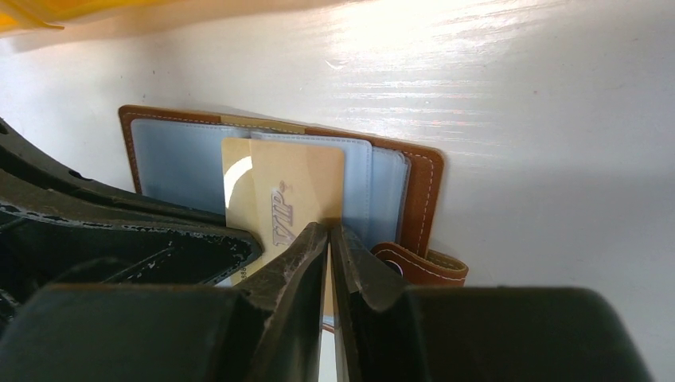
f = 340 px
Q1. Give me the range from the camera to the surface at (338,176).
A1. about 5.5 inches

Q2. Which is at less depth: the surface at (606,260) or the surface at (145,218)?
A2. the surface at (606,260)

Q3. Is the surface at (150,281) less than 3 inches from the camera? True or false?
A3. false

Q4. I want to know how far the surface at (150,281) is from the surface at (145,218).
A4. about 1.1 inches

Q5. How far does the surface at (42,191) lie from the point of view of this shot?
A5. about 4.8 inches

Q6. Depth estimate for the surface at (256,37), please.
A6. about 5.7 inches

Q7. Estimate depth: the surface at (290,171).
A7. about 5.8 inches

